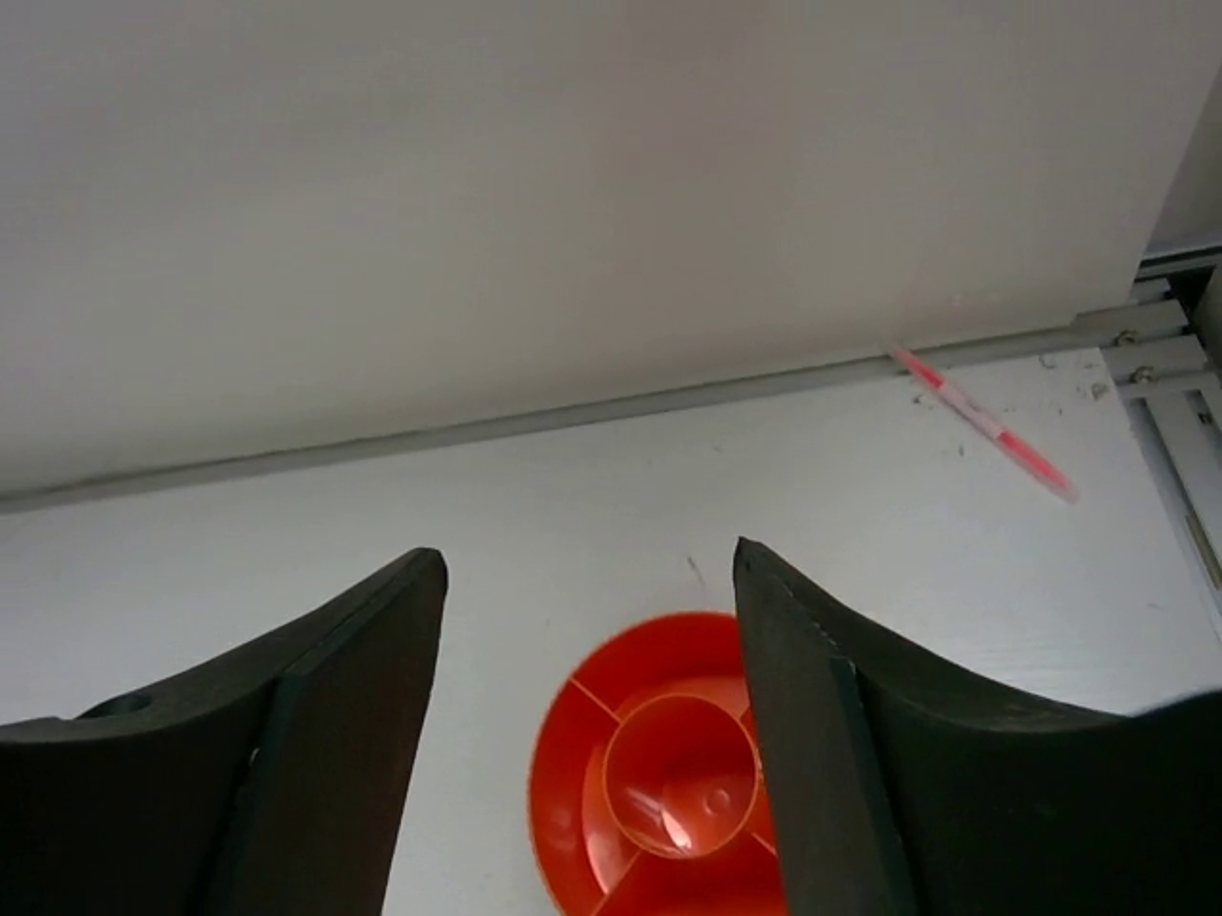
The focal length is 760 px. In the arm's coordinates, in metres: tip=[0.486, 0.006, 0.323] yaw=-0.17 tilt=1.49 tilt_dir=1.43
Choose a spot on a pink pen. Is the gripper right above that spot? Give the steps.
Pink pen: at (1033, 462)
Going straight down, the gripper lands at: (772, 823)
Gap right in the picture ≈ 0.176 m
Gap up in the picture ≈ 0.182 m
Picture right, in the arm's axes = (cos(yaw), sin(yaw)) = (cos(-0.17), sin(-0.17)) = (0.986, -0.169)
Picture up, in the arm's axes = (-sin(yaw), cos(yaw)) = (0.169, 0.986)
Move = gap right × picture right + gap up × picture up = 0.176 × (0.986, -0.169) + 0.182 × (0.169, 0.986) = (0.204, 0.150) m
New position = tip + move = (0.486, 0.006) + (0.204, 0.150) = (0.690, 0.156) m
Length of the move = √(0.204² + 0.150²) = 0.253 m
Lined up (within 0.02 m)? 0.253 ≥ 0.02, so no
